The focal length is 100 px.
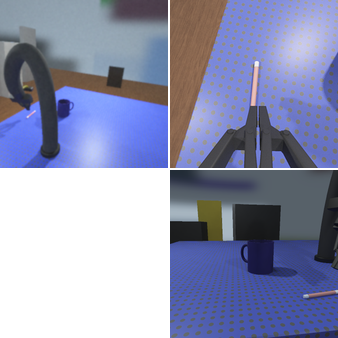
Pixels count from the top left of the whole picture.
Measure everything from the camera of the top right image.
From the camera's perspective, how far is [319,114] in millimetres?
177

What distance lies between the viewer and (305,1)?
0.219 metres

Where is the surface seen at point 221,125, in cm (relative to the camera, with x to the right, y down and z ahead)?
(-5.5, 7.0, 17.4)

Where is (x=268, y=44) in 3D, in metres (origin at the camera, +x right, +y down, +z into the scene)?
(0.028, -0.077, 0.201)

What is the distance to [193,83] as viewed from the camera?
0.831 metres

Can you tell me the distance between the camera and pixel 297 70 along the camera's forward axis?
0.627 ft

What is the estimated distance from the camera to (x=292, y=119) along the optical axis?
0.176 meters

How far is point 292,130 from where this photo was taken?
173 millimetres

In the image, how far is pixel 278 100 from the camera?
7.15 inches

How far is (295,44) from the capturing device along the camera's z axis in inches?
7.91

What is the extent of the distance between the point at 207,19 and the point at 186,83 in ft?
1.985

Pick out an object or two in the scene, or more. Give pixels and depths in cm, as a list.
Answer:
- pen (255,83): 17.9 cm

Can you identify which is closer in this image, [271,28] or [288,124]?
[288,124]

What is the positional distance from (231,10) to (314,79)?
0.215 m

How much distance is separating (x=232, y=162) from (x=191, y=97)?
2.595 ft

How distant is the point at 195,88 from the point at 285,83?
0.826m

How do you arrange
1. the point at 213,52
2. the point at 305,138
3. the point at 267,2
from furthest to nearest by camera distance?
the point at 267,2 → the point at 213,52 → the point at 305,138

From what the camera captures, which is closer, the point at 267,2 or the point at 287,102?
the point at 287,102
